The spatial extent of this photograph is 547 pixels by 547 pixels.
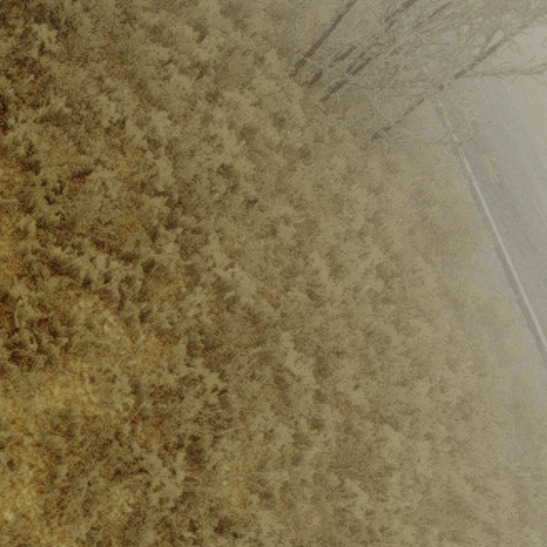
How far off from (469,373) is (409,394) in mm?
2319

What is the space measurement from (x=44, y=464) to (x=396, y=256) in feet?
25.3

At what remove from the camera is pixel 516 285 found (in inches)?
552

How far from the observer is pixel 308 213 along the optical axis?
9.35 metres

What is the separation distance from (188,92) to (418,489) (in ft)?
23.0

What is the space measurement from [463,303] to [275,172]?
5229 millimetres

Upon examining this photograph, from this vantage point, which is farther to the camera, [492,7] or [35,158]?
[492,7]

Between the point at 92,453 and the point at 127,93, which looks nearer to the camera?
the point at 92,453

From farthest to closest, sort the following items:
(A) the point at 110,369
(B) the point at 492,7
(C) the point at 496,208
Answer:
1. (C) the point at 496,208
2. (B) the point at 492,7
3. (A) the point at 110,369

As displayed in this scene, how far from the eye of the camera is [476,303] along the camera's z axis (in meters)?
12.1

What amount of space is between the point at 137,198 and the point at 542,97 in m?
22.8

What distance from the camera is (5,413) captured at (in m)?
5.01

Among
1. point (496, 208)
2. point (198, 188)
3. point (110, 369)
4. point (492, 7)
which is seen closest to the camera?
point (110, 369)

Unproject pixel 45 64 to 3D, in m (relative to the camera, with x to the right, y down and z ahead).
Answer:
(-2.93, -2.70, 6.38)

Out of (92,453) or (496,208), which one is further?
(496,208)

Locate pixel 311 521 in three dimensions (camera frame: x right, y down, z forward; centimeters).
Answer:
(44, 309, 712)

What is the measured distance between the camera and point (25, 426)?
5093 mm

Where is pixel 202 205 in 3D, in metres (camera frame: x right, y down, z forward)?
(-1.02, -0.98, 7.32)

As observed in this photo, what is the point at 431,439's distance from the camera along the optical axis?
8502 millimetres

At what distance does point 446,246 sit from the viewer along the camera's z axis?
11.7 m

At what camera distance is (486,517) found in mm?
8843

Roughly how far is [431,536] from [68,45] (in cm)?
863

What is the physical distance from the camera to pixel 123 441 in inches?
212
